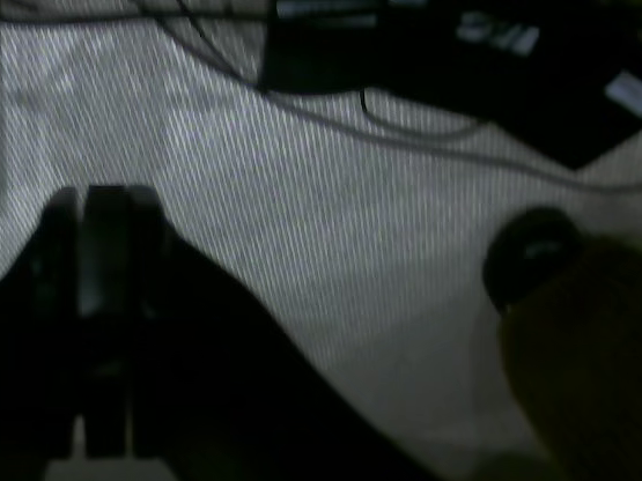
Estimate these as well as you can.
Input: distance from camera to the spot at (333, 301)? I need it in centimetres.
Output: From the viewpoint of this photo, the spot at (333, 301) is 87.2 centimetres away.
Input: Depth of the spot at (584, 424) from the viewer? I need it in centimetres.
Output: Relative to the camera, the spot at (584, 424) sits at a depth of 79.5 centimetres.
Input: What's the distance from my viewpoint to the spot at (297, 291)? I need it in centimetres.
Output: The distance from the camera to the spot at (297, 291) is 85.1 centimetres.
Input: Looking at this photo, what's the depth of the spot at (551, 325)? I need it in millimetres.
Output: The z-distance from the camera to the spot at (551, 325) is 868 millimetres.
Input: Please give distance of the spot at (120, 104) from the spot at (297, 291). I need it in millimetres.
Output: The spot at (297, 291) lies at a distance from the spot at (120, 104) of about 349 millimetres.
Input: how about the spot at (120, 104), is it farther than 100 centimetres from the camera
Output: no
